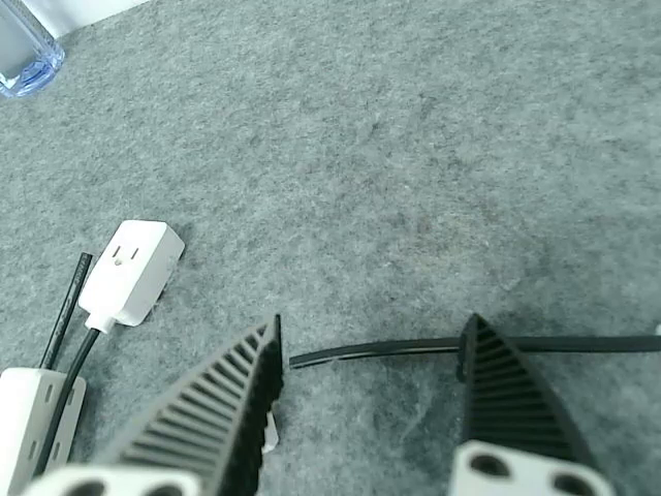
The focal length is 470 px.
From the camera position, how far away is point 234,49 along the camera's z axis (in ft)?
1.018

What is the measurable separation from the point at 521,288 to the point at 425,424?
0.063m

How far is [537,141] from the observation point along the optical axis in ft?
0.688

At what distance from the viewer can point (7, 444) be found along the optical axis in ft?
0.571

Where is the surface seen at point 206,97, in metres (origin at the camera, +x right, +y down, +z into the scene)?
(-0.076, -0.095, 0.292)

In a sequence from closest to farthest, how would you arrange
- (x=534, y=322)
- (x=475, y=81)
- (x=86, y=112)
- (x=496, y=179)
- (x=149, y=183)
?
1. (x=534, y=322)
2. (x=496, y=179)
3. (x=475, y=81)
4. (x=149, y=183)
5. (x=86, y=112)

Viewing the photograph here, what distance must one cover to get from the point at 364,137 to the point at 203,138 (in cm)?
9.7

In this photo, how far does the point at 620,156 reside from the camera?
195mm

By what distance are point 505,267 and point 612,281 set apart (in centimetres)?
3.7

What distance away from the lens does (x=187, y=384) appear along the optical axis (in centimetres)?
9.7

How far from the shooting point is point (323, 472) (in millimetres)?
165

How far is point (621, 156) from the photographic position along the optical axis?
0.195 meters

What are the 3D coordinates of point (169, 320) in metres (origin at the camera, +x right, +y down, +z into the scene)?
(-0.073, 0.033, 0.215)

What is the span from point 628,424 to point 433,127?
0.487 feet

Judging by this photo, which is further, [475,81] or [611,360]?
[475,81]

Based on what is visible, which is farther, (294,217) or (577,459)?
(294,217)

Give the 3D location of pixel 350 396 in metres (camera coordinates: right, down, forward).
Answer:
(0.008, 0.055, 0.176)

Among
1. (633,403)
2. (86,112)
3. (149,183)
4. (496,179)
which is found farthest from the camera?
(86,112)

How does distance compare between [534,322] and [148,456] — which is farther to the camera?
[534,322]

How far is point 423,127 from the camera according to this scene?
9.13 inches

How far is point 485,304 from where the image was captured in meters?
0.180

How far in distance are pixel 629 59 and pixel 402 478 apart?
21.2 cm

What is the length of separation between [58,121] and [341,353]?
0.273 m
